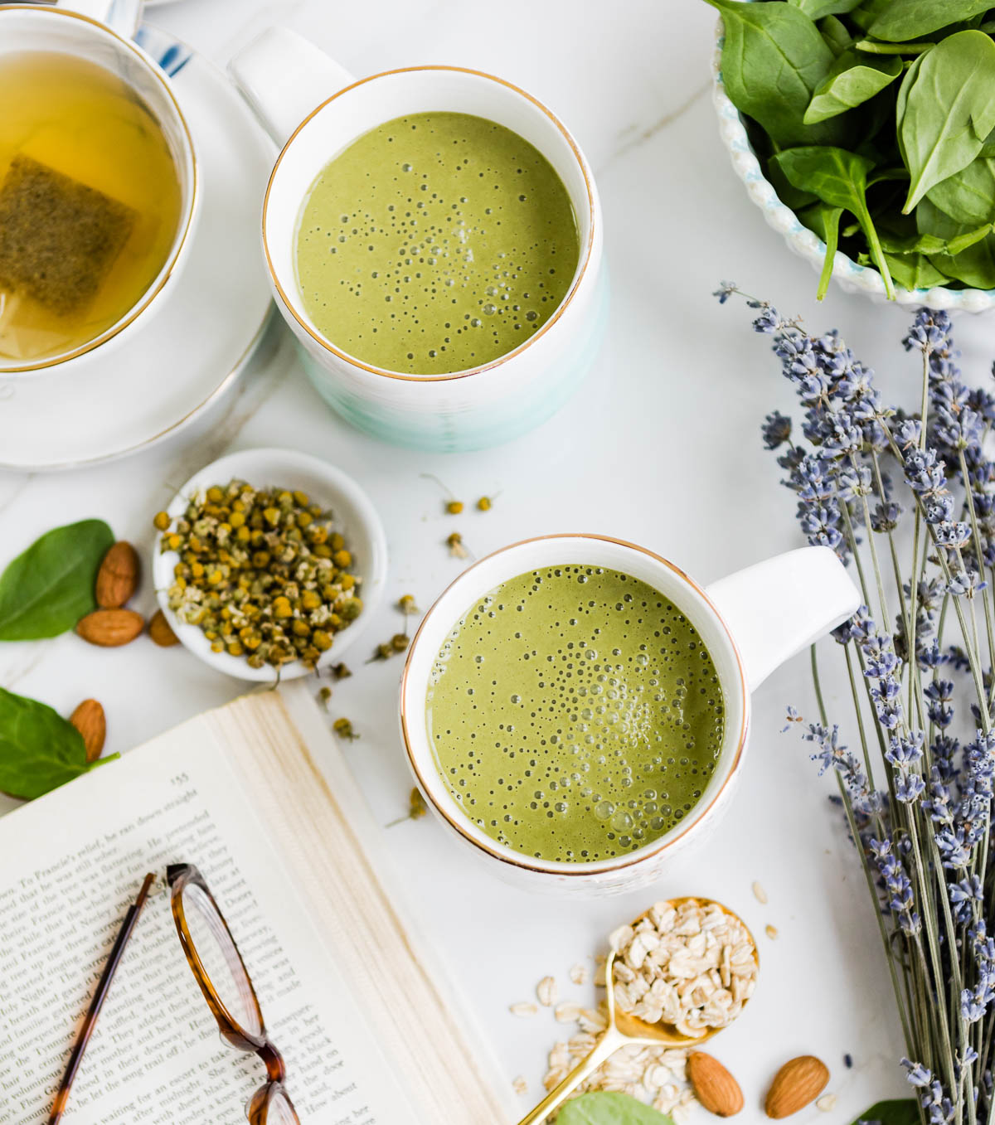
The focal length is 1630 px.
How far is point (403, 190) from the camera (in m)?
0.47
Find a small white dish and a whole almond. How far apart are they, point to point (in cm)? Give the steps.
Small white dish: pixel (323, 494), depth ≈ 51.3 cm
Whole almond: pixel (117, 576), depth ≈ 51.0 cm
Gap across the image ≈ 6.9 cm
Depth gap = 51.3 − 51.0 = 0.3 cm
Straight-line distance = √(gap across the image² + depth gap²) = √(6.9² + 0.3²) = 6.9 cm
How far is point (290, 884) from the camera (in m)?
0.49
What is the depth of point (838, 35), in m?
0.46
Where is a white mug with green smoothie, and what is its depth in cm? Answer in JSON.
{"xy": [597, 701], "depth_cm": 44.3}
